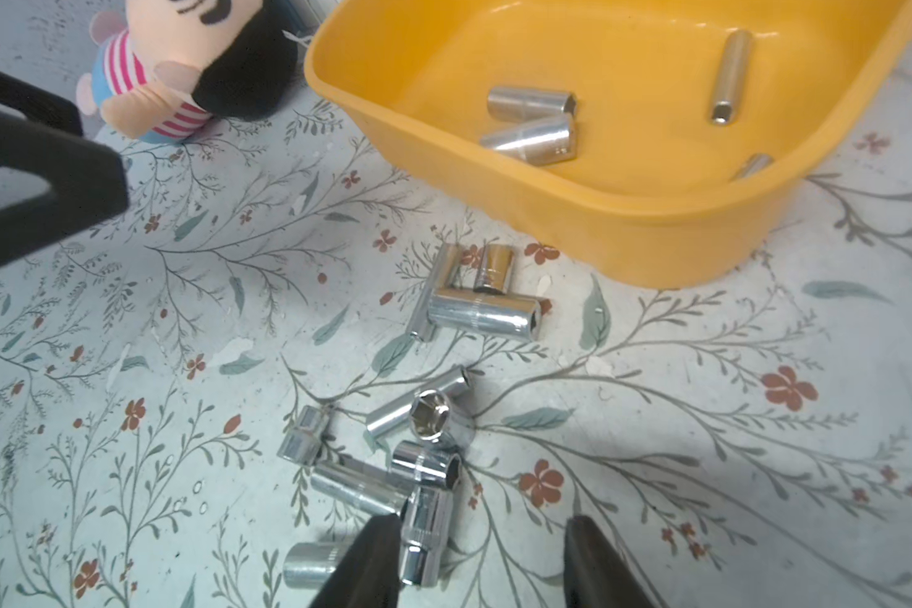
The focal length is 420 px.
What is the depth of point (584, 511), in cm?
14.6
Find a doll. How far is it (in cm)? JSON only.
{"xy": [193, 58], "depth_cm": 28.4}
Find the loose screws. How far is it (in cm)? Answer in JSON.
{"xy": [480, 313], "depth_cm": 17.8}
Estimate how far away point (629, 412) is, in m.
0.155
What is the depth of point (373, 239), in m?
0.243
